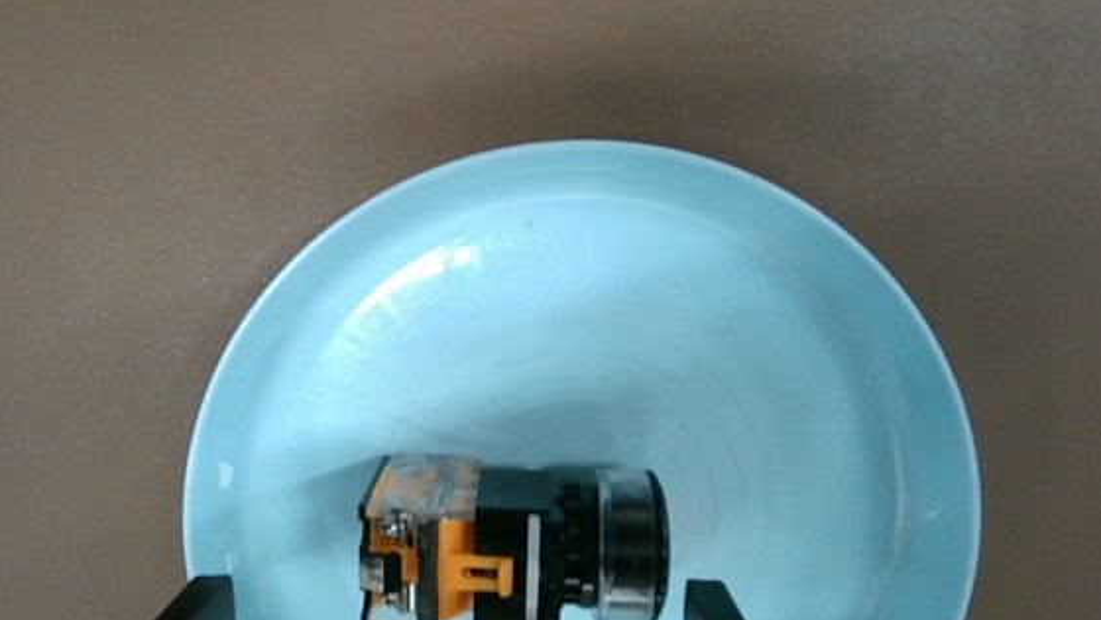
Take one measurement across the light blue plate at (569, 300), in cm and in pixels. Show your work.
True size ≈ 18.0 cm
Edge pixels: (187, 469), (976, 469)
Size in the image = 976 − 187 = 789 px
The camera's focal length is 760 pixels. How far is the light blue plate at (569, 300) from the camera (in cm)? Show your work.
Depth = focal length × true size / size in the image = 760 × 18.0 / 789 = 17.3 cm
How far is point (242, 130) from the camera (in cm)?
18.0
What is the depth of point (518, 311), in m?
0.179
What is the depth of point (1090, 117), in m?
0.176
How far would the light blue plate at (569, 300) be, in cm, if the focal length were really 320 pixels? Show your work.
Depth = focal length × true size / size in the image = 320 × 18.0 / 789 = 7.3 cm
